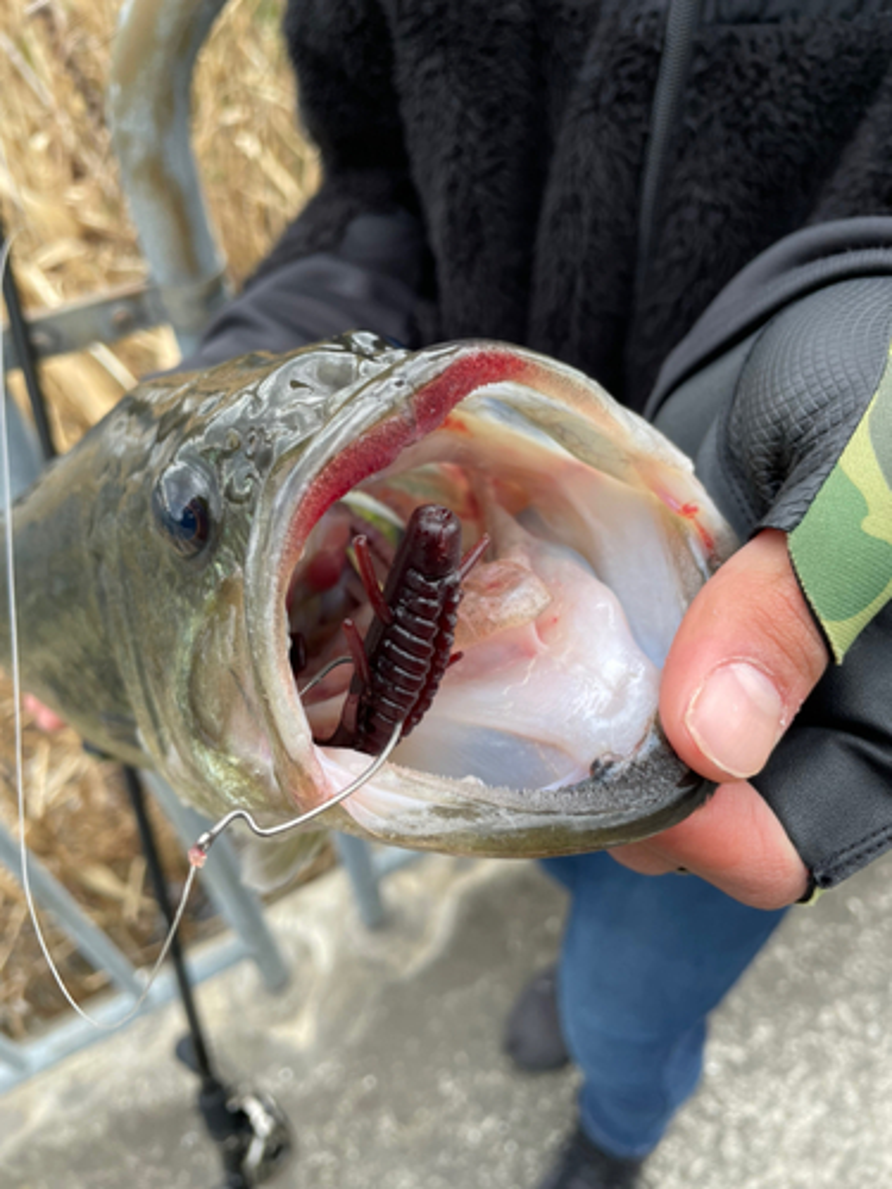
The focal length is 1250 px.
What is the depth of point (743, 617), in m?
0.940
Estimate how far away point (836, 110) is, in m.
1.373
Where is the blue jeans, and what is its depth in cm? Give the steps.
Pixel: (645, 990)
Endpoints: (622, 1154), (660, 876)
Size in the image = √((660 − 622)² + (1154 − 876)²) = 281 px
Real size ≈ 38.0 cm
Distance from the camera = focal length × real size / size in the image = 1250 × 38.0 / 281 = 169.0 cm
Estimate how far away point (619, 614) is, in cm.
102.3
